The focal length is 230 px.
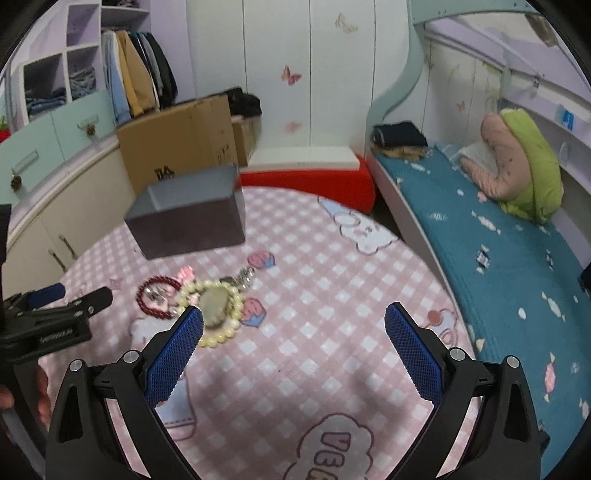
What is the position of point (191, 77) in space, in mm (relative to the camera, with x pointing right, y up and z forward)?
(-634, 1070, 1052)

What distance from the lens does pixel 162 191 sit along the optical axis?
0.297 meters

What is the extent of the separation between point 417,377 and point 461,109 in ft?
6.198

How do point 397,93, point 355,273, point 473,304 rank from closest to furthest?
1. point 355,273
2. point 473,304
3. point 397,93

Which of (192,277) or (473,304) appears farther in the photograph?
(473,304)

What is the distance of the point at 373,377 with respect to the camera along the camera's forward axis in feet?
0.497

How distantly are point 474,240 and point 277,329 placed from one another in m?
0.846

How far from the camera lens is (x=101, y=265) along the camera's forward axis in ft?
0.855

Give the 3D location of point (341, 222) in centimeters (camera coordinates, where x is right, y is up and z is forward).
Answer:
(6.6, 3.1, 29.6)

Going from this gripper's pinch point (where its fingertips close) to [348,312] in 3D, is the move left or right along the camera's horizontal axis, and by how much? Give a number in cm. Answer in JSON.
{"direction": "right", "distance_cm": 5.1}

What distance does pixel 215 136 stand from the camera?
2.649 feet

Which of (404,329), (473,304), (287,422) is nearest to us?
(404,329)

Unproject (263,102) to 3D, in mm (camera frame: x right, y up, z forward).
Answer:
(-177, 920, 1256)

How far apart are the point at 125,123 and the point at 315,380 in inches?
49.40

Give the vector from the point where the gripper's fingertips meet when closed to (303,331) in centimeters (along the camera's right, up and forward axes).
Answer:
(1.0, -3.8, 5.9)

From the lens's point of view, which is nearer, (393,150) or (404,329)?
(404,329)

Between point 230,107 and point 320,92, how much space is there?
0.583m

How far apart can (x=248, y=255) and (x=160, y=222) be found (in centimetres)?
11.2

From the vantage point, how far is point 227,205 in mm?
235

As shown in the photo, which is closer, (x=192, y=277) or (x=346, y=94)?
(x=192, y=277)

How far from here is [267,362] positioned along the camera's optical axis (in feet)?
0.554

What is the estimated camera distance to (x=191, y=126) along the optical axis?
0.691 metres

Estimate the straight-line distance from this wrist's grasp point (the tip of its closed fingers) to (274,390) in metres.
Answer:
0.079

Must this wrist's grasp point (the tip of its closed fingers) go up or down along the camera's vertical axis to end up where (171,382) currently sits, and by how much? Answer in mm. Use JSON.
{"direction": "down", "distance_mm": 19}

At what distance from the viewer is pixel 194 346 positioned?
97mm

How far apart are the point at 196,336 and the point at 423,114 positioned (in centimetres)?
174.2

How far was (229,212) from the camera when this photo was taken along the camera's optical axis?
241mm
